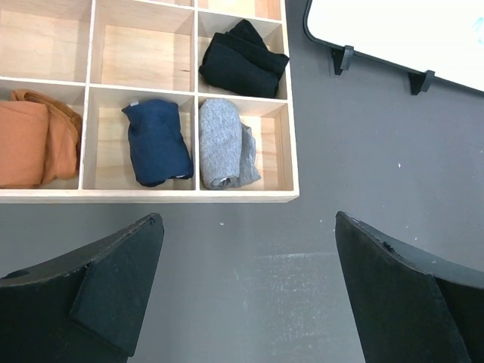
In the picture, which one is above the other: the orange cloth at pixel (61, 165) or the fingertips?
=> the orange cloth at pixel (61, 165)
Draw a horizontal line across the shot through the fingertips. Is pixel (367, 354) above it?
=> no
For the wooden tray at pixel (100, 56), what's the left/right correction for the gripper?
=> left 17.5 cm
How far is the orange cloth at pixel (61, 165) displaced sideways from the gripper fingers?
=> left 18.8 cm
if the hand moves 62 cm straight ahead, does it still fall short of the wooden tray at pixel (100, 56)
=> no
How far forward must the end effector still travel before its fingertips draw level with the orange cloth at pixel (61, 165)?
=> 11.9 cm
